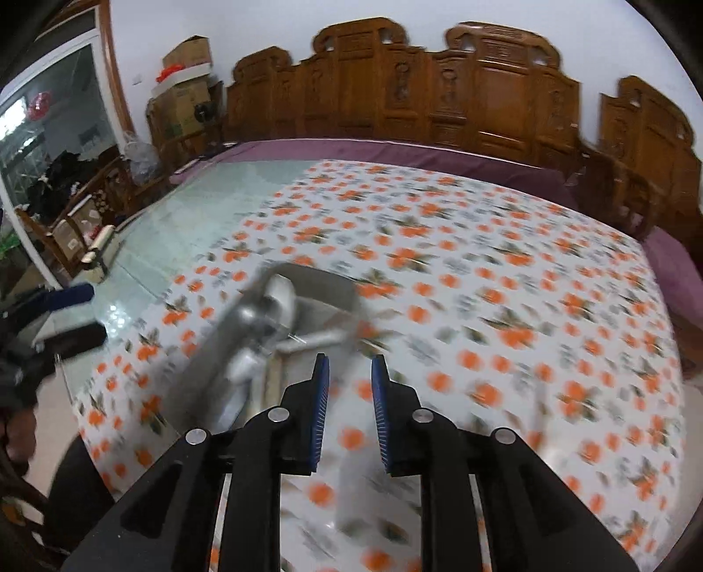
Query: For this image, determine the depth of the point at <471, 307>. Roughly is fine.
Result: Approximately 29 cm.
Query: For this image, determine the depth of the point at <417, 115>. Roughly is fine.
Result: Approximately 100 cm.
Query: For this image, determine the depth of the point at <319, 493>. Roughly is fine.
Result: Approximately 18 cm.
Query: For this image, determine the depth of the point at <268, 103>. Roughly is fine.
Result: Approximately 131 cm.
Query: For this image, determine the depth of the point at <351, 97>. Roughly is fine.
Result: Approximately 109 cm.
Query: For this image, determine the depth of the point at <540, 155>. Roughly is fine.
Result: Approximately 80 cm.
